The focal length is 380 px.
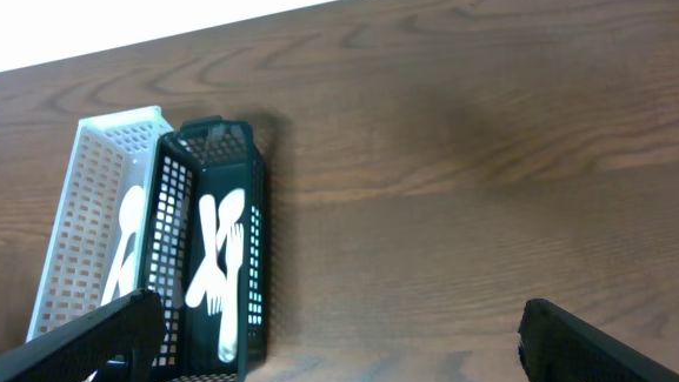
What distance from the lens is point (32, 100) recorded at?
66.8 centimetres

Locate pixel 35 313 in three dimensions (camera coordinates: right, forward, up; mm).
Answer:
(-331, 414, -133)

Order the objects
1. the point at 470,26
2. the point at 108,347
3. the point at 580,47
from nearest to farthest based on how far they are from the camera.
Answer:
the point at 108,347
the point at 580,47
the point at 470,26

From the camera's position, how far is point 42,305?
420 millimetres

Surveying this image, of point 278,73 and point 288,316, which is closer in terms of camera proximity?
point 288,316

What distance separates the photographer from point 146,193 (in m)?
0.438

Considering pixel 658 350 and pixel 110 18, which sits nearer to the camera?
pixel 658 350

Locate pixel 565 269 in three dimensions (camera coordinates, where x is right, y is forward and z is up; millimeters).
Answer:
(241, 407, -84)

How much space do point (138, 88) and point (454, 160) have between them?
518 mm

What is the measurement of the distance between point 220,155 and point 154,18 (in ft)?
0.980

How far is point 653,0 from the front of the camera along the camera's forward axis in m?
0.499

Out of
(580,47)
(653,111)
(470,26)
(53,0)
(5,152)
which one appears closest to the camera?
(653,111)

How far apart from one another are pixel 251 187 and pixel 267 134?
13.5 cm

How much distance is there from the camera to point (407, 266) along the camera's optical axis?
441 millimetres

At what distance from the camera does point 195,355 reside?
0.449m

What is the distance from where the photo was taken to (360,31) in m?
0.579

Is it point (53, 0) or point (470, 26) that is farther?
point (53, 0)

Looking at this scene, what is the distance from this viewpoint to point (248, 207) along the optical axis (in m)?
0.418

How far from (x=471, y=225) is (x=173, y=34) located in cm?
58.0

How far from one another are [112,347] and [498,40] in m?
0.574

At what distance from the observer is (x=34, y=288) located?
1.735 ft

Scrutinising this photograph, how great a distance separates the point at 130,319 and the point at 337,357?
376 millimetres

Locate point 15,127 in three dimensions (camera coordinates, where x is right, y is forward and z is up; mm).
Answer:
(-560, 652, 110)
